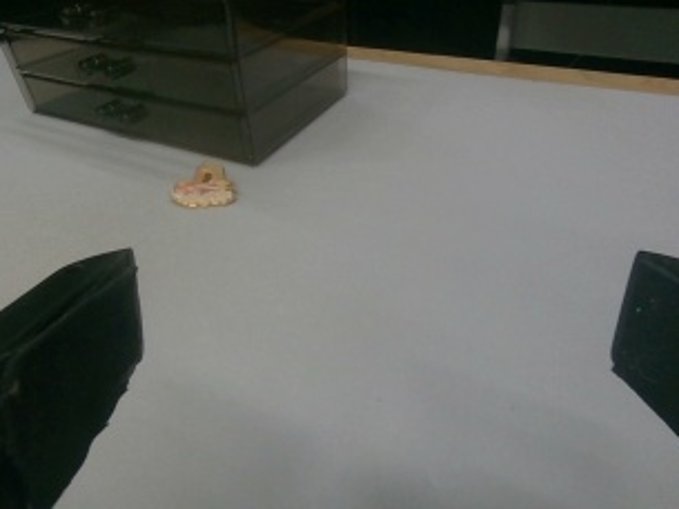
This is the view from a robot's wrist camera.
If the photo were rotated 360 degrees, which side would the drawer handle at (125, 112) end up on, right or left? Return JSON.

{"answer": "left"}

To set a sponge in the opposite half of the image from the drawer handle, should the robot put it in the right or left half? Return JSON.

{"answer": "right"}

